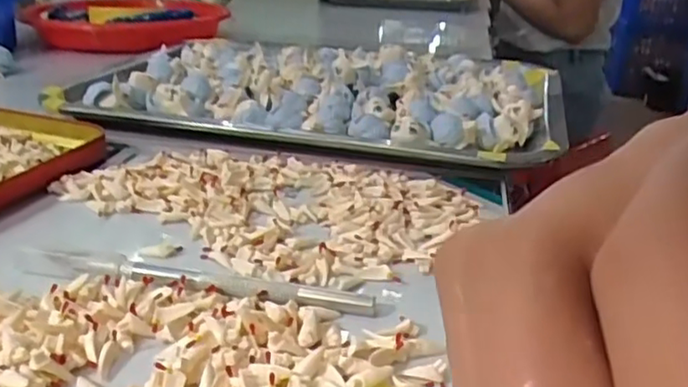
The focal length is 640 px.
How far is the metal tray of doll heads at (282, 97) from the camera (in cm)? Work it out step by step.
Opposite edges: (69, 87), (568, 147)
Actual size parallel to the image plane ≈ 38.7 cm
Size in the image = √((568 − 69)² + (147 − 87)²) = 503 px
Distance from the camera = focal length × actual size ÷ size in the image = 640 × 38.7 ÷ 503 = 49.2 cm
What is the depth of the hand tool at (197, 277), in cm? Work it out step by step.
Opposite edges: (39, 255), (375, 305)
Actual size parallel to the image plane ≈ 13.4 cm
Size in the image = √((375 − 39)² + (305 − 255)²) = 340 px
Distance from the camera = focal length × actual size ÷ size in the image = 640 × 13.4 ÷ 340 = 25.2 cm
